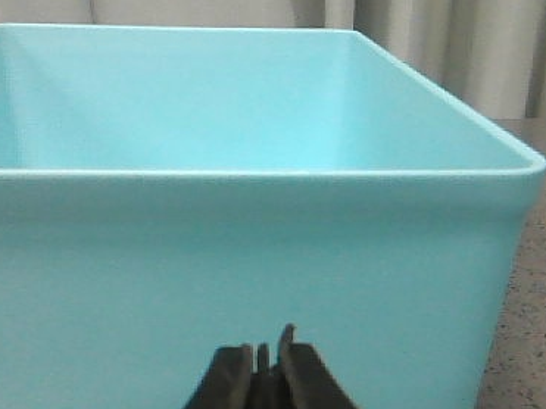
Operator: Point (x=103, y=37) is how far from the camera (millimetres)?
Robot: 475
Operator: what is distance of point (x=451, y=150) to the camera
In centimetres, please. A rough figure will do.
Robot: 27
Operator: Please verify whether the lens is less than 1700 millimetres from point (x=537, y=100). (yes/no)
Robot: yes
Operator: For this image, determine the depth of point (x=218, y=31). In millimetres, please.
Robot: 478
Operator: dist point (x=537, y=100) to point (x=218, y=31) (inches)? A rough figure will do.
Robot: 16
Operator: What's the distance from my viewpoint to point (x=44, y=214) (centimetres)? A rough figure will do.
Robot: 19
